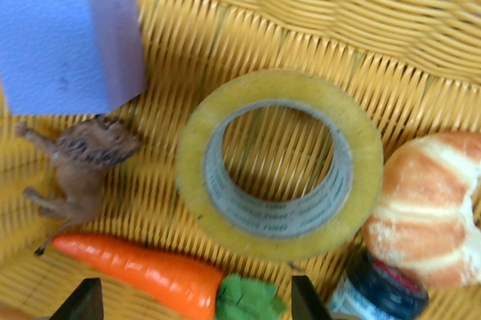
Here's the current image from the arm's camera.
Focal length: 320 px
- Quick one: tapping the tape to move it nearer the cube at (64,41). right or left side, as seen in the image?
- right
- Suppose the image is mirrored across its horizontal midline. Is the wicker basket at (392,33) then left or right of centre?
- right
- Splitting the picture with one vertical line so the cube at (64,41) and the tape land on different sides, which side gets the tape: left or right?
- right
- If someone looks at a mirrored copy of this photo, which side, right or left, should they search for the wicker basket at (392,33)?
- left
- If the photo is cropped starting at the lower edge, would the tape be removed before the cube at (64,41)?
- yes
